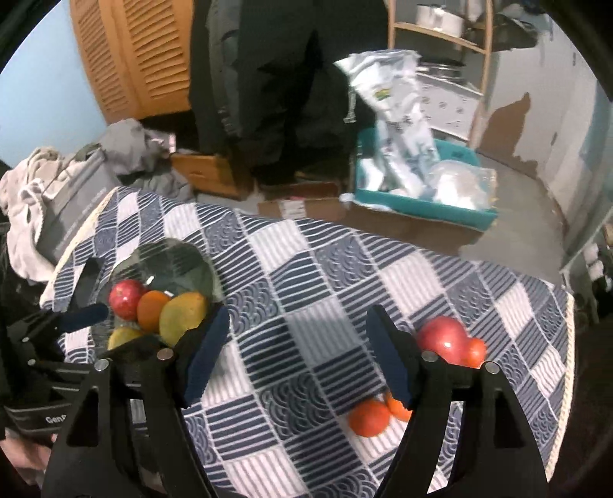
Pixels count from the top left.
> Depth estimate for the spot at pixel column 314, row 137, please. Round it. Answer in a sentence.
The estimated depth of the spot at pixel column 314, row 137 from the camera is 58 cm.
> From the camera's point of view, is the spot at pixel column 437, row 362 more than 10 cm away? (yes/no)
no
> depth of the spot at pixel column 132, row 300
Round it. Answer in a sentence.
The spot at pixel column 132, row 300 has a depth from the camera of 29 cm.
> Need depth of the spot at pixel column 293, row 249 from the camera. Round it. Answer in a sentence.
The camera's distance to the spot at pixel column 293, row 249 comes out to 34 cm.
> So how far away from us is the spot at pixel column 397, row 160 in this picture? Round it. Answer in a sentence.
The camera sees the spot at pixel column 397, row 160 at a depth of 48 cm.
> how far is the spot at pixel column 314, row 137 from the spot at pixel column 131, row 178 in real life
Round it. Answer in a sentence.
Measured in 3D, the distance from the spot at pixel column 131, row 178 to the spot at pixel column 314, row 137 is 71 cm.
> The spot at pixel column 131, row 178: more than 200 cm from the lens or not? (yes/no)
no
